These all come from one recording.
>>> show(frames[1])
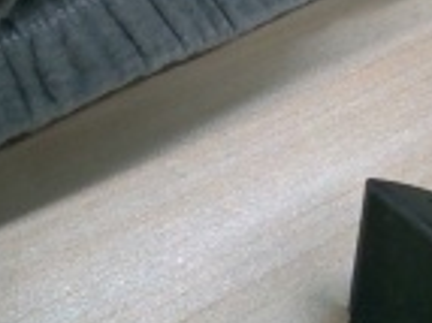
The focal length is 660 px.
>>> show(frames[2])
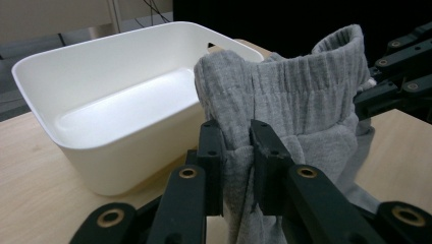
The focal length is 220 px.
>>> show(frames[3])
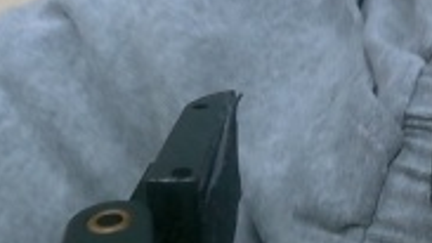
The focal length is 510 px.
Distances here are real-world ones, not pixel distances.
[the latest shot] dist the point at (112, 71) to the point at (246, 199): 2 in
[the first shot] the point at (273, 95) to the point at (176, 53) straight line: 1 in
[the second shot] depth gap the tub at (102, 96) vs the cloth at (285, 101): 9 in
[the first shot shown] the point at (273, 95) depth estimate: 5 in
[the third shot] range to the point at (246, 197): 5 in
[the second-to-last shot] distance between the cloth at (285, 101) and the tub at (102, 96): 13 in
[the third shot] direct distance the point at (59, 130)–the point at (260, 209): 2 in
